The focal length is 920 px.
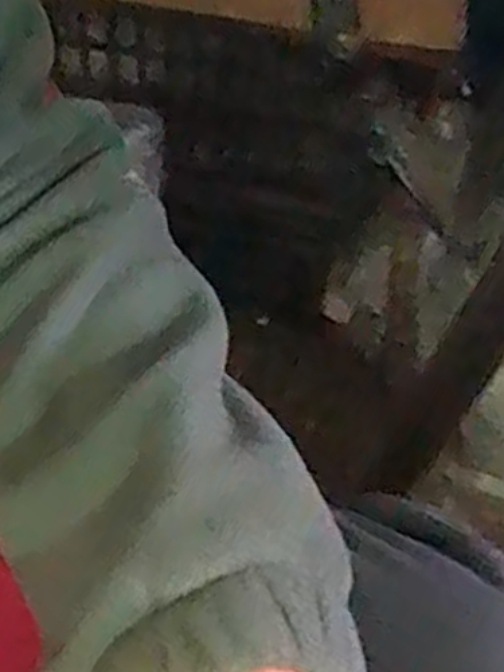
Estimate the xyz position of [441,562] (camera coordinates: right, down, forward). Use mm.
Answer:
(81, 97, 410)

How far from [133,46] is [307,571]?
1.745 ft

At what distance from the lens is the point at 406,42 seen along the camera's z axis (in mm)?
612

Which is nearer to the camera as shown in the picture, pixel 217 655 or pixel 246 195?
pixel 217 655

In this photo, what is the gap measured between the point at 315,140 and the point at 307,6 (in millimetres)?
205

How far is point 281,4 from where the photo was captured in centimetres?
59.6

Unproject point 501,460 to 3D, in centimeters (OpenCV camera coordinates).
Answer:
(24.9, 12.3, 94.4)

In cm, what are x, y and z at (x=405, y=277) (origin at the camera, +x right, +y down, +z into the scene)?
(14.6, -5.6, 88.5)

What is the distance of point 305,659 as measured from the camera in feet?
0.773

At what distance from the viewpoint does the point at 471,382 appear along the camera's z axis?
0.900 metres

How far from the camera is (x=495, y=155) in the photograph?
90.0 cm

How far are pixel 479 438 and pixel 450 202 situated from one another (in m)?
0.224

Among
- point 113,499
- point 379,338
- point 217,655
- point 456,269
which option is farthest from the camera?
point 379,338

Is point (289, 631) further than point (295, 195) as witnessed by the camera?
No

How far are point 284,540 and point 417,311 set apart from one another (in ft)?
2.179

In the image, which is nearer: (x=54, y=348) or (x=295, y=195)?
(x=54, y=348)

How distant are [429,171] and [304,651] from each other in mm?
687

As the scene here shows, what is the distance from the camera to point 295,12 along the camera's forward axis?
0.589 m

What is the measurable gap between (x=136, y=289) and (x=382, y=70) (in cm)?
39.2

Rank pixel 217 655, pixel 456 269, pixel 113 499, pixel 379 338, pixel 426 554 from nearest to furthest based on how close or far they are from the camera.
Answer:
pixel 217 655, pixel 113 499, pixel 426 554, pixel 456 269, pixel 379 338

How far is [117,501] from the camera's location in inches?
10.37

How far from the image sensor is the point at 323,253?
0.914m

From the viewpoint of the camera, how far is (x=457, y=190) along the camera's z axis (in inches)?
31.66
